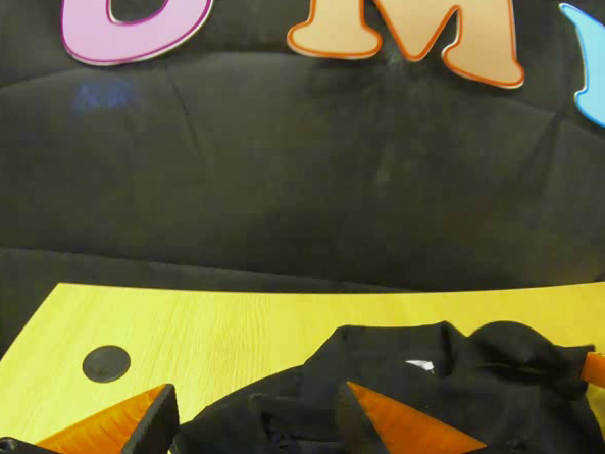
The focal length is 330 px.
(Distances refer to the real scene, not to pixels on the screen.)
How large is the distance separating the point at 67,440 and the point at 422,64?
0.480m

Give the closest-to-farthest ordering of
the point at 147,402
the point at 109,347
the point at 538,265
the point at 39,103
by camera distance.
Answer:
the point at 147,402 < the point at 109,347 < the point at 39,103 < the point at 538,265

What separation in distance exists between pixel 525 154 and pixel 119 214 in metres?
0.598

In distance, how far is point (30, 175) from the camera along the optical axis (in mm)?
361

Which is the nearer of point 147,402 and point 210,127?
point 147,402

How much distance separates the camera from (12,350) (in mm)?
207

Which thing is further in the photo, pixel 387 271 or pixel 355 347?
pixel 387 271

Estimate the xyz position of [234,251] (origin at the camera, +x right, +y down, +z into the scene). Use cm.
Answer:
(-9.4, 3.8, 43.5)

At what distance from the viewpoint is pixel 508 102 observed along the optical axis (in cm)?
35.1

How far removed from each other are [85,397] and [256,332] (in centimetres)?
18.4

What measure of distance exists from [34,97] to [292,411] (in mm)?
561

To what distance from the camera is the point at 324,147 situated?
386 mm

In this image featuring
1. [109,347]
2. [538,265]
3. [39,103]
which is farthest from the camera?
[538,265]

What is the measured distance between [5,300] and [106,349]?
417mm

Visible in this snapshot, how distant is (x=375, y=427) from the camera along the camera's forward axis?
95 mm

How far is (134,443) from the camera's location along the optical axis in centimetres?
7.4

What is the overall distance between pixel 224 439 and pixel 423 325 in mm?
239

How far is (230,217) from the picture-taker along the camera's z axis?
41.8 centimetres

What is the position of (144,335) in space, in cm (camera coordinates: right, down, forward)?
(-15.6, 12.1, 27.6)

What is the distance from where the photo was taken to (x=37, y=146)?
1.144ft

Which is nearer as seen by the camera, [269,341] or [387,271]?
[269,341]

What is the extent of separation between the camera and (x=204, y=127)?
1.214 ft

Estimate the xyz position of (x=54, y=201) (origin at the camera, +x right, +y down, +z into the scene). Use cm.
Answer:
(-37.0, -5.5, 38.3)
